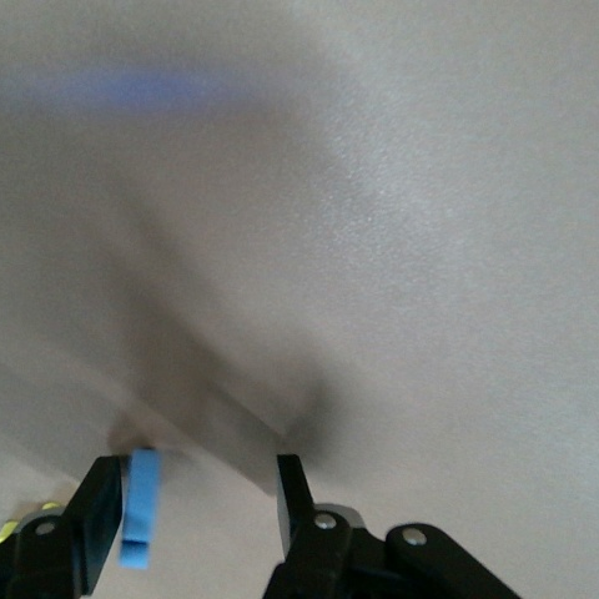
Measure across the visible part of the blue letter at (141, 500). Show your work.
Real span ≈ 3.4 cm
Edges: (134, 566), (147, 450)
Span in the image = √((147 - 134)² + (566 - 450)²) = 117 px
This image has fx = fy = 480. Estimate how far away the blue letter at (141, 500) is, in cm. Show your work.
Distance = focal length · real span / span in the image = 480 · 3.4 / 117 = 13.9 cm
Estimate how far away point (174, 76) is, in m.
0.118
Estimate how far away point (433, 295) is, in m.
0.135
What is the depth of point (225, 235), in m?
0.130
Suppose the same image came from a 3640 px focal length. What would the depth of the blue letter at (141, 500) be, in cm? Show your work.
Distance = focal length · real span / span in the image = 3640 · 3.4 / 117 = 105.8 cm
